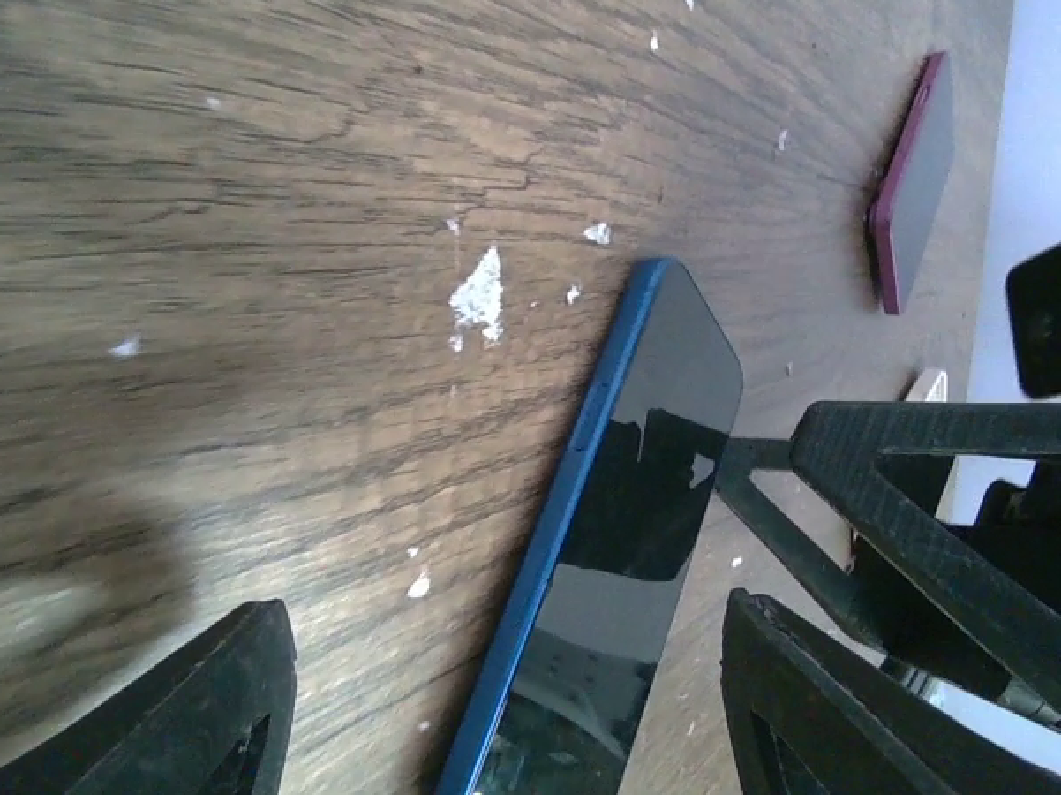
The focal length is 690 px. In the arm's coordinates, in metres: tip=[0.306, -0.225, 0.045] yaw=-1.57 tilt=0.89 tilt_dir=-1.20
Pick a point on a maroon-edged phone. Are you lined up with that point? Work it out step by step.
Maroon-edged phone: pixel (902, 214)
Spot straight below the gripper: (341, 566)
Offset right in the picture ≈ 0.318 m
Offset up in the picture ≈ 0.080 m
Picture right, in the arm's axes = (cos(yaw), sin(yaw)) = (cos(-1.57), sin(-1.57)) = (0.001, -1.000)
Picture up, in the arm's axes = (-sin(yaw), cos(yaw)) = (1.000, 0.001)
Move = offset right × picture right + offset up × picture up = 0.318 × (0.001, -1.000) + 0.080 × (1.000, 0.001) = (0.080, -0.318) m
Goal = tip + move = (0.306, -0.225) + (0.080, -0.318) = (0.386, -0.543) m
Distance to move = √(0.080² + (-0.318)²) = 0.328 m
Lined up (within 0.02 m)? 0.328 ≥ 0.02, so no
